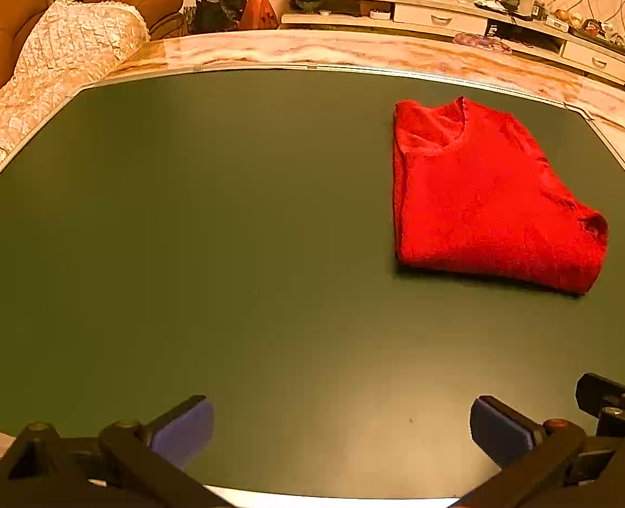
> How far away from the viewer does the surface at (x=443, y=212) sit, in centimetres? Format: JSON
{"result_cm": 30.3}
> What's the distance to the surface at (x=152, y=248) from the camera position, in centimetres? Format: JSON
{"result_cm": 31.1}
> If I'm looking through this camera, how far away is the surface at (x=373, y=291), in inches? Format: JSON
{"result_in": 11.0}
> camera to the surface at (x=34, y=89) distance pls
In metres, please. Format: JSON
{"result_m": 0.926}
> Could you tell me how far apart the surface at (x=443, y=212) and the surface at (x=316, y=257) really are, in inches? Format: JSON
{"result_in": 4.1}
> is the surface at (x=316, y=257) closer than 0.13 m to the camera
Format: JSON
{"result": false}
